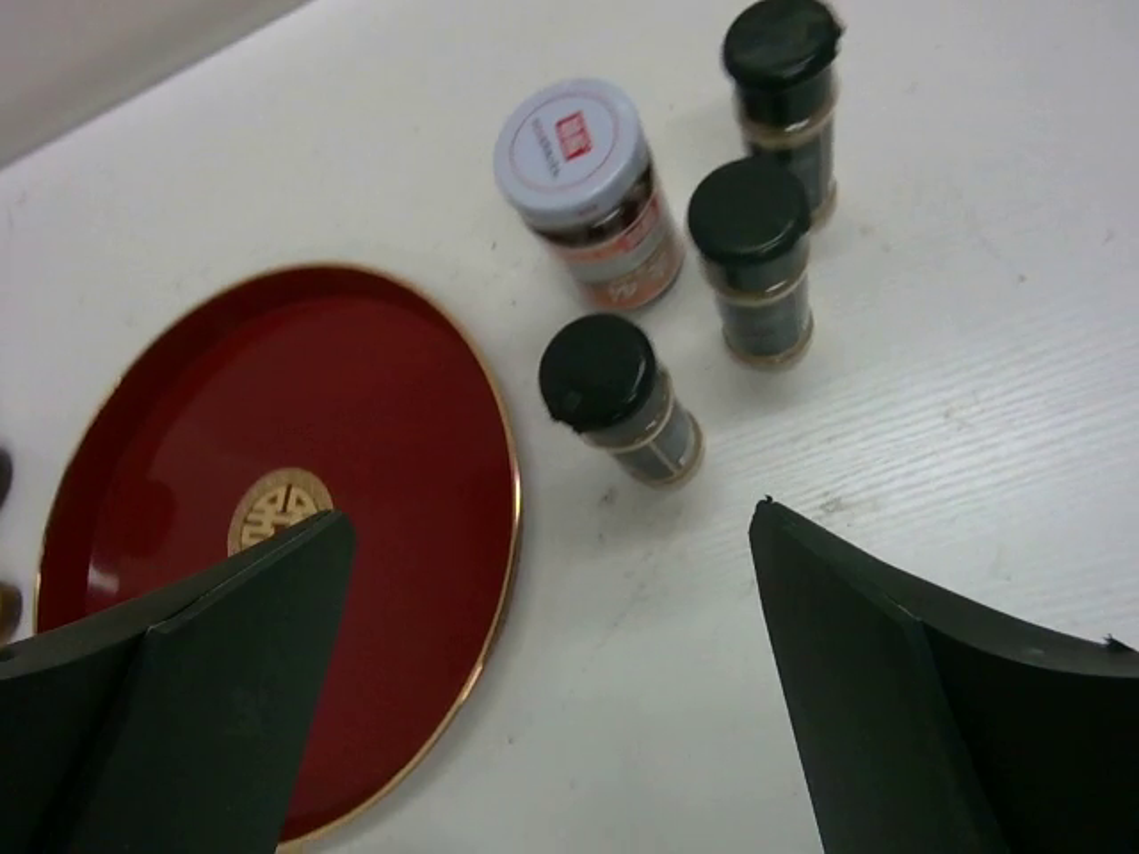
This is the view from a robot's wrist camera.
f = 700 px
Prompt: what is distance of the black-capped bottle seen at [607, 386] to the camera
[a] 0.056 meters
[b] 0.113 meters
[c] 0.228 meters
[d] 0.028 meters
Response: c

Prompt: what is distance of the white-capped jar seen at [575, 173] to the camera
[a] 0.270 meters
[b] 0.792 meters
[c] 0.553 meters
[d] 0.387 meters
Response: a

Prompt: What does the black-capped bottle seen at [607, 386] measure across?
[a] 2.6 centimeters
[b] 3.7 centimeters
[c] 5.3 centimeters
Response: b

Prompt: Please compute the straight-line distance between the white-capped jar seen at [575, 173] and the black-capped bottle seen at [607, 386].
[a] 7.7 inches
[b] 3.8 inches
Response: b

